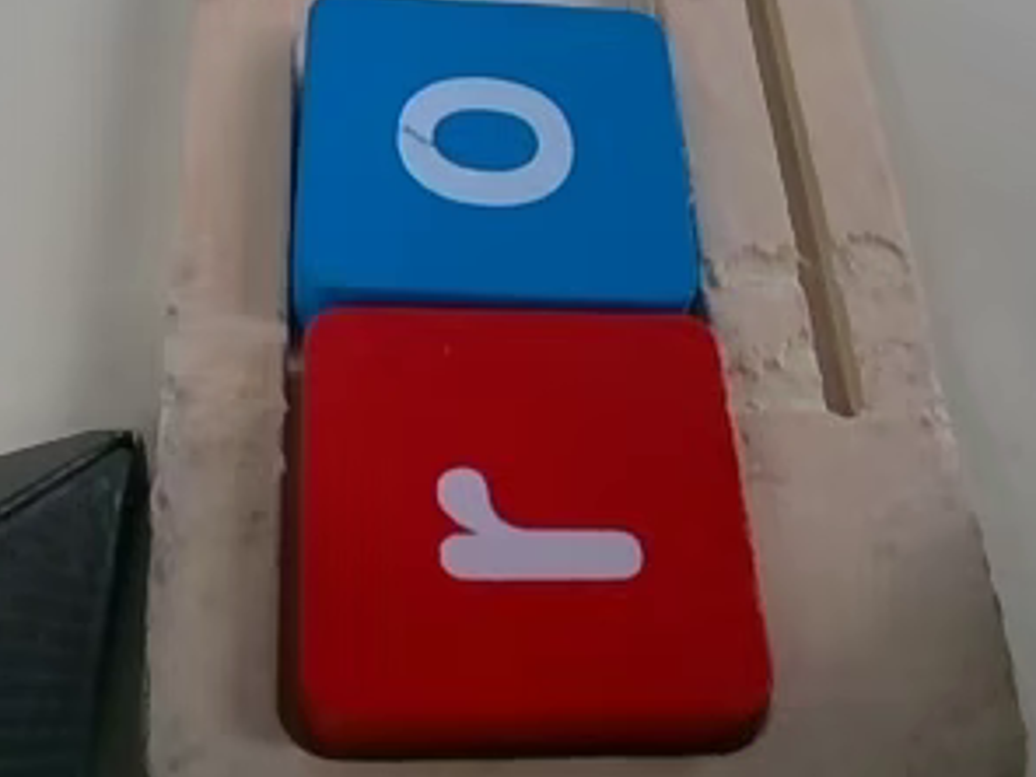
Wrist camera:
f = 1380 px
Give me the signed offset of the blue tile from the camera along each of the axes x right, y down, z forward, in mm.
(-2, -20, 104)
